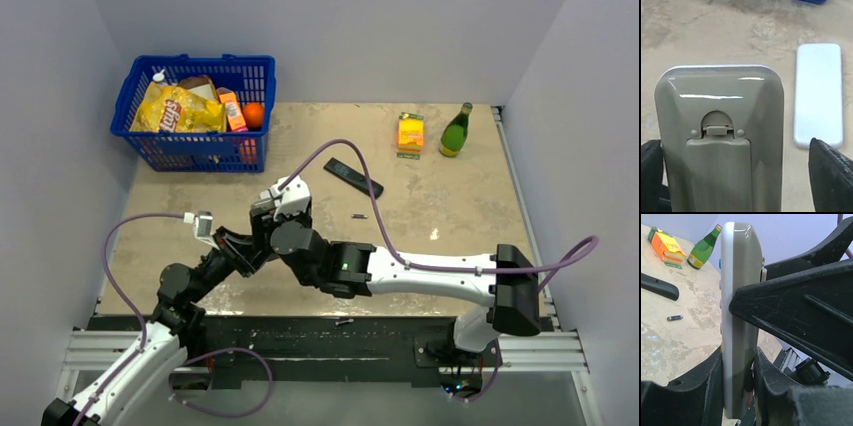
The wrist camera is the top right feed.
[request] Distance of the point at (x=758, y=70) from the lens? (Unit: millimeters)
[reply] 129mm
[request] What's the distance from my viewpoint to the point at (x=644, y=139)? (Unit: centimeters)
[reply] 43.8cm
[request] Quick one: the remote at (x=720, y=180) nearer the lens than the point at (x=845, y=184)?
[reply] no
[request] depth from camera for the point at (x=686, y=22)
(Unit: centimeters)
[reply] 50.6cm
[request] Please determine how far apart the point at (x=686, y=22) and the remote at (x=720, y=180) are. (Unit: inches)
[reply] 16.0in
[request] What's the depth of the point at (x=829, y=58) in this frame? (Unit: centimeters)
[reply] 42.1cm
